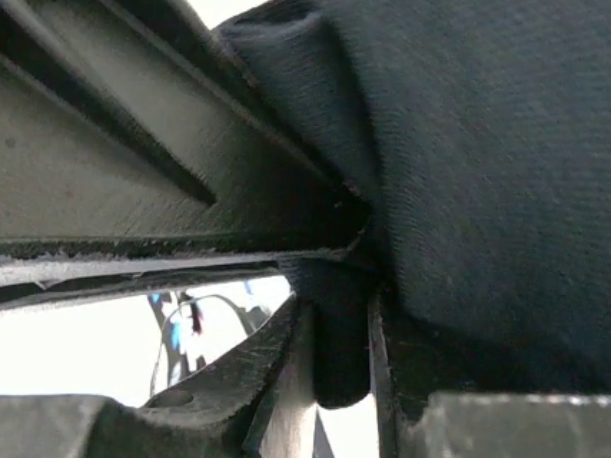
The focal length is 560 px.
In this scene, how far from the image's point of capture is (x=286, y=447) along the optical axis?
0.333ft

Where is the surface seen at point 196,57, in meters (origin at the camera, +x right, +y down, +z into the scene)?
(-0.020, -0.032, 0.106)

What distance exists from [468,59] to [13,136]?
0.238 feet

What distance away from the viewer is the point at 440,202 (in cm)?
10.4

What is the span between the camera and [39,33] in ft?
0.283

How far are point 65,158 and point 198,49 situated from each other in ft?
0.099

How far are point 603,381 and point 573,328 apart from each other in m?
0.010

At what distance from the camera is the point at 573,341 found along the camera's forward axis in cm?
9.1

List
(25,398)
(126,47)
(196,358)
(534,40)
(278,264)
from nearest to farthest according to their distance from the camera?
(25,398)
(534,40)
(126,47)
(278,264)
(196,358)

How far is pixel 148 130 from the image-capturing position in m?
0.098

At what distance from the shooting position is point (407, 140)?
10.5 cm

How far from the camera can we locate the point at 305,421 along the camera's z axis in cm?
12.6

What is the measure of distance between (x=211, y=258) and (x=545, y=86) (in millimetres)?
62

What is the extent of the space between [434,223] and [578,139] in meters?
0.036

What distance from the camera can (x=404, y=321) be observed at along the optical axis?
0.113 meters

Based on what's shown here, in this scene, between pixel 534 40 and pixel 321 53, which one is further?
pixel 321 53

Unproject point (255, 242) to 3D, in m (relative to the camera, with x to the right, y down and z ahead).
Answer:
(-0.009, 0.003, 0.106)

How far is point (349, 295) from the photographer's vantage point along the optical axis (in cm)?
13.3

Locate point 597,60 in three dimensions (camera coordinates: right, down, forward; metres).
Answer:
(0.038, -0.022, 0.070)

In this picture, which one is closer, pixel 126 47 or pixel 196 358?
pixel 126 47

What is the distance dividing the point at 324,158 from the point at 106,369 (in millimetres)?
1190

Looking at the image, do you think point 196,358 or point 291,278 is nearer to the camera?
point 291,278

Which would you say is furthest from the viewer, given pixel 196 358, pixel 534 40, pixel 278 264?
pixel 196 358
